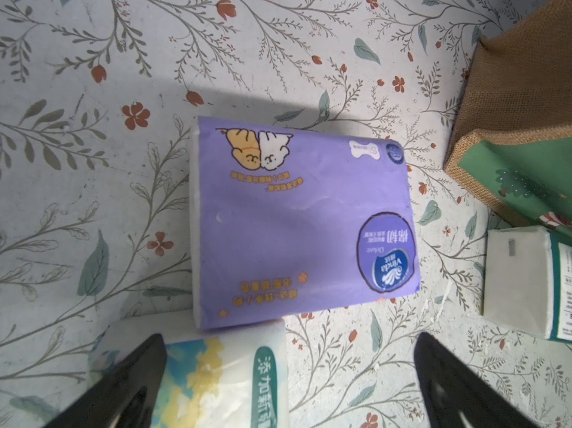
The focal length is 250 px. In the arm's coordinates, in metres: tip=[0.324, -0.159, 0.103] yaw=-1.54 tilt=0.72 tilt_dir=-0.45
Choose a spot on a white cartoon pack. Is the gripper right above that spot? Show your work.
White cartoon pack: at (217, 379)
Going straight down, the gripper lands at: (264, 322)
Gap right in the image ≈ -0.022 m
Gap up in the image ≈ -0.019 m
Image right, in the arm's axes = (cos(yaw), sin(yaw)) = (cos(-1.54), sin(-1.54)) = (0.031, -1.000)
Image up, in the arm's axes = (-sin(yaw), cos(yaw)) = (1.000, 0.031)
Move = gap right × image right + gap up × image up = -0.022 × (0.031, -1.000) + (-0.019) × (1.000, 0.031) = (-0.020, 0.021) m
New position = tip + move = (0.324, -0.159) + (-0.020, 0.021) = (0.304, -0.138) m
Length of the move = √((-0.020)² + 0.021²) = 0.029 m
Lined up (within 0.02 m)? 0.029 ≥ 0.02, so no
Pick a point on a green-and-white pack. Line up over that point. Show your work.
Green-and-white pack: at (551, 286)
Going straight down, the gripper lands at: (264, 322)
Gap right in the image ≈ 0.256 m
Gap up in the image ≈ 0.001 m
Image right, in the arm's axes = (cos(yaw), sin(yaw)) = (cos(-1.54), sin(-1.54)) = (0.031, -1.000)
Image up, in the arm's axes = (-sin(yaw), cos(yaw)) = (1.000, 0.031)
Move = gap right × image right + gap up × image up = 0.256 × (0.031, -1.000) + 0.001 × (1.000, 0.031) = (0.009, -0.256) m
New position = tip + move = (0.324, -0.159) + (0.009, -0.256) = (0.333, -0.415) m
Length of the move = √(0.009² + (-0.256)²) = 0.256 m
Lined up to begin with (within 0.02 m)? 0.256 ≥ 0.02, so no
